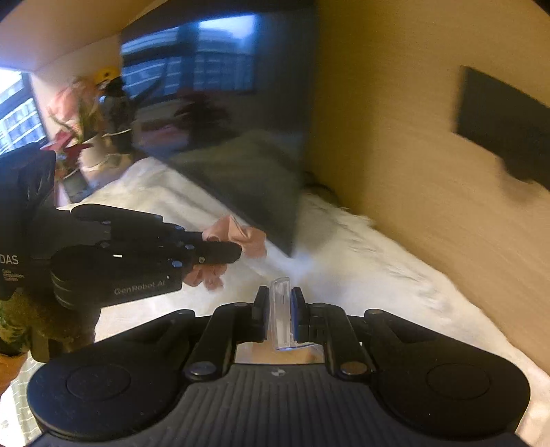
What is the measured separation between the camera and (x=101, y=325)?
15.14 inches

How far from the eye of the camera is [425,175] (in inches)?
11.59

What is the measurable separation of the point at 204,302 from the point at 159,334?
337 millimetres

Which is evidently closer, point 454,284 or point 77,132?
point 454,284

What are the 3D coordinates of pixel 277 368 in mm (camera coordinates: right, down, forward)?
(0, 33, 58)

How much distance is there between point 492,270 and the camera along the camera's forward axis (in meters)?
0.265

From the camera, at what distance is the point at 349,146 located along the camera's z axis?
36.3 cm

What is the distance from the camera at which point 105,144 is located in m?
0.845

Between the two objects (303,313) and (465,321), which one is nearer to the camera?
(303,313)

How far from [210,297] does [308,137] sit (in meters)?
0.282

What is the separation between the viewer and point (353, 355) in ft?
0.201

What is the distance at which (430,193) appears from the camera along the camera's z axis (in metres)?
0.300

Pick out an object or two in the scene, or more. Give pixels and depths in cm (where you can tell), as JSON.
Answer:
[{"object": "white blanket", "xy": [360, 261], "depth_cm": 38.7}, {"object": "clear clip", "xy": [281, 314]}]

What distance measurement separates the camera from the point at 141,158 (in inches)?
29.89

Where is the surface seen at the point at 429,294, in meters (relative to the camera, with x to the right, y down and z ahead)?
(0.219, 0.085, 0.320)

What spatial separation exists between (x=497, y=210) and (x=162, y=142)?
69.3cm

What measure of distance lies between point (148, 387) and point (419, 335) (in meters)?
0.079

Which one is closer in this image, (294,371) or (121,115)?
(294,371)
